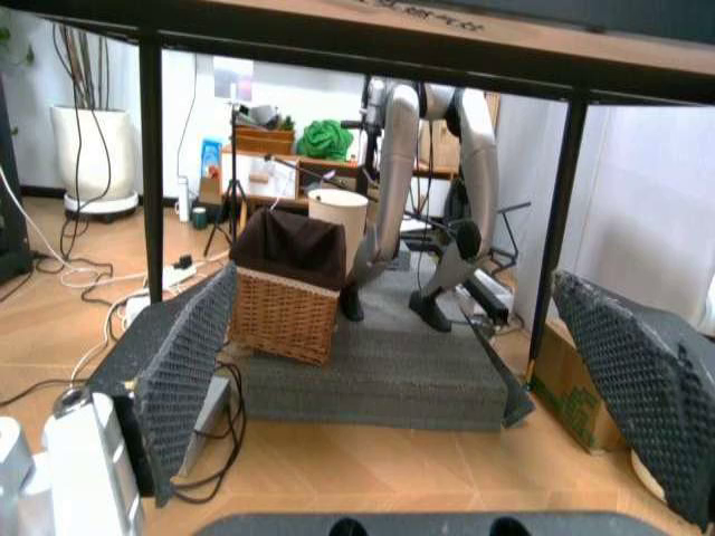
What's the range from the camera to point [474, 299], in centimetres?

159.6 cm.

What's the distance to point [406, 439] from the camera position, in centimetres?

103.4 cm.

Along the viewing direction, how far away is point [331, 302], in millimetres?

1011 mm.

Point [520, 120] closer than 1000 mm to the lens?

No.

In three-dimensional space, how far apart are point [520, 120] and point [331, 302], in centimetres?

161.7 cm.

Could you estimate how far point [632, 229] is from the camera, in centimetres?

113.4 cm.

